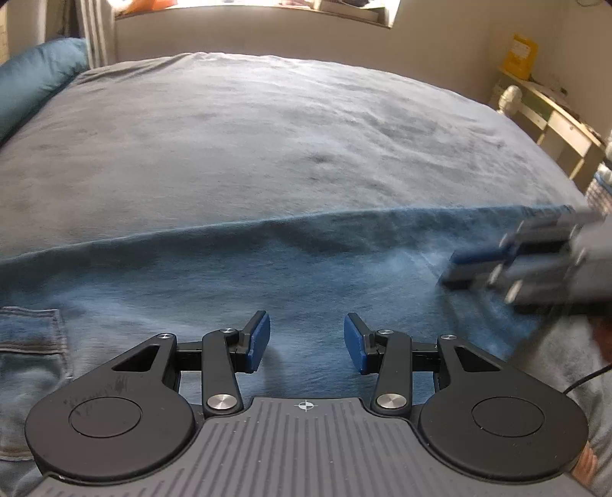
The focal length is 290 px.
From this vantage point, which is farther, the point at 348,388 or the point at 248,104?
the point at 248,104

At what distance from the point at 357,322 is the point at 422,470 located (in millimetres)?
88

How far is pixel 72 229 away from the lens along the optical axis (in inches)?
7.80

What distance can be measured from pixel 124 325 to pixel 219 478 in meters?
0.15

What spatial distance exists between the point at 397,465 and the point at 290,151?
0.31m

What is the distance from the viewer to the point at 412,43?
111.1 cm

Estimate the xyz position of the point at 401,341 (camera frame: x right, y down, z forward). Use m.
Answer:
(0.033, 0.032, 0.096)

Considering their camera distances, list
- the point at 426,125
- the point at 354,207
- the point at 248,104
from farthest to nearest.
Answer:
the point at 426,125, the point at 248,104, the point at 354,207

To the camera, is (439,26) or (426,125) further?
(439,26)

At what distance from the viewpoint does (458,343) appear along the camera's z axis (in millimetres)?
89

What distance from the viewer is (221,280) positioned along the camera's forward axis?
18.7 centimetres

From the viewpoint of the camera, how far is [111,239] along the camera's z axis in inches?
7.26

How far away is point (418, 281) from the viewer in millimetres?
213

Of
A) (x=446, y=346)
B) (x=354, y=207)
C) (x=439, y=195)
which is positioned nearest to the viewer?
(x=446, y=346)

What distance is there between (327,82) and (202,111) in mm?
293

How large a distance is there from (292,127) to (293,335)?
0.921 feet

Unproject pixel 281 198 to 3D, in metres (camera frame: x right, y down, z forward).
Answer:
(-0.024, -0.049, 0.258)

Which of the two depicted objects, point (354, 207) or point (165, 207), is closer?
point (165, 207)

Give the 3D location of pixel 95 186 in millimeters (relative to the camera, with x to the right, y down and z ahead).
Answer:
(-225, -69, 236)

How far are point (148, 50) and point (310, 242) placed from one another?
1.47 meters

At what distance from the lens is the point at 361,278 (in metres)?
0.21

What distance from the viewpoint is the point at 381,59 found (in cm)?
118.6

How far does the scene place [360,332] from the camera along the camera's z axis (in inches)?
4.45
